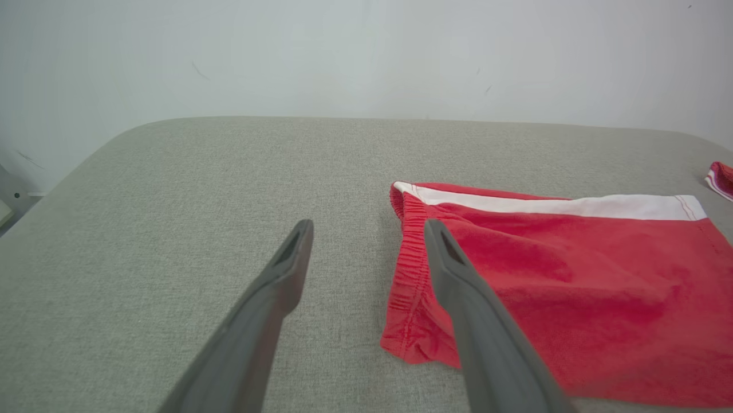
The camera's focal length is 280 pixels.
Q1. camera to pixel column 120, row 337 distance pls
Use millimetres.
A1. About 165 mm

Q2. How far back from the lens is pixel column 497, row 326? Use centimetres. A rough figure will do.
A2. About 6 cm

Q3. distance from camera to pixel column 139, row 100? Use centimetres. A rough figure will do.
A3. About 53 cm

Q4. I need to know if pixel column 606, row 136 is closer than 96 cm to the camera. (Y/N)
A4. Y

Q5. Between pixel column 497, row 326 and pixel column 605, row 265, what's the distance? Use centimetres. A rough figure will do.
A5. About 19 cm

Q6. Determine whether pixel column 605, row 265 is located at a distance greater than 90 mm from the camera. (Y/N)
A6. Y

